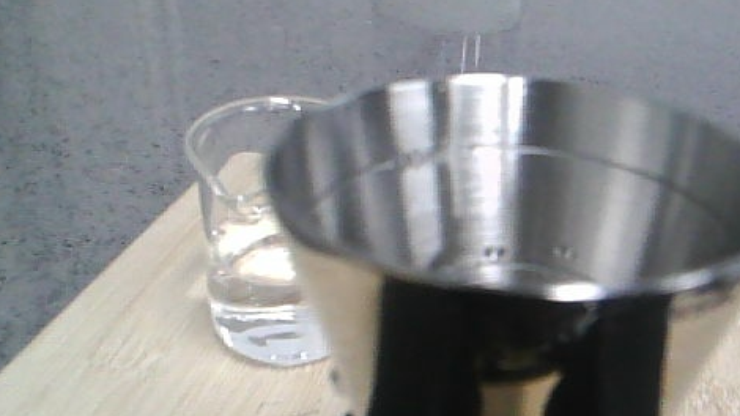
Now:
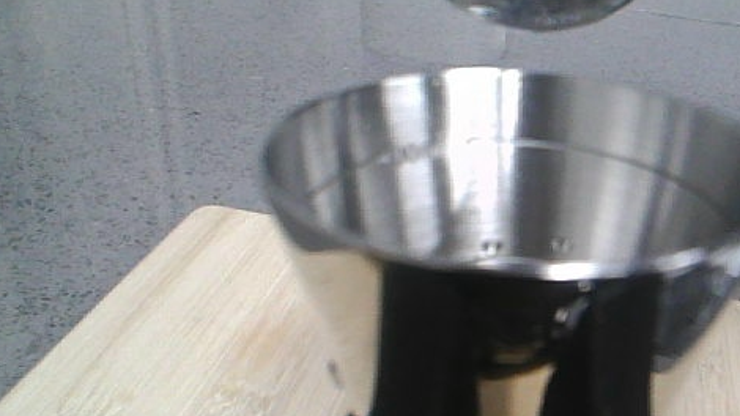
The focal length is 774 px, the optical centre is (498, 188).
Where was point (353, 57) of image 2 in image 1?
[376, 11]
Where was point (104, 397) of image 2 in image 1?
[139, 346]
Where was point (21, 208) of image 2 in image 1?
[36, 152]
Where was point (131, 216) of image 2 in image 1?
[154, 163]
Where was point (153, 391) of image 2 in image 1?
[192, 340]
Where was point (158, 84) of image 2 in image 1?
[174, 32]
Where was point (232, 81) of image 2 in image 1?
[251, 31]
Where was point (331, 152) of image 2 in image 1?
moved
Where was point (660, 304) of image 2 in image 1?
on the gripper
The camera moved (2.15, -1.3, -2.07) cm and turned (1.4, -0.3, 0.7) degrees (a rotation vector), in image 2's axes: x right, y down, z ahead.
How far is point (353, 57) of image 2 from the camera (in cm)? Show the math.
In image 1: (376, 11)
Lens distortion: small
Without the rotation = (376, 11) rotated by (-1.4, 0.3, -0.7) degrees = (379, 32)
Parallax in x = 379 − 353 = 26 px
Pixels from centre = 379 − 498 = -119 px
Depth = (focal length × move right − pixels from centre × move ahead) / parallax = (774 × 2.15 − (-119) × (-2.07)) / 26 = (1664.1 − 246.33) / 26 = 1417.77 / 26 = 54.5 cm
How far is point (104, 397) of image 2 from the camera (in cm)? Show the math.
In image 1: (139, 346)
Lens distortion: small
Without the rotation = (139, 346) rotated by (-1.4, 0.3, -0.7) degrees = (144, 370)
Parallax in x = 144 − 104 = 40 px
Pixels from centre = 144 − 498 = -354 px
Depth = (focal length × move right − pixels from centre × move ahead) / parallax = (774 × 2.15 − (-354) × (-2.07)) / 40 = (1664.1 − 732.78) / 40 = 931.32 / 40 = 23.3 cm
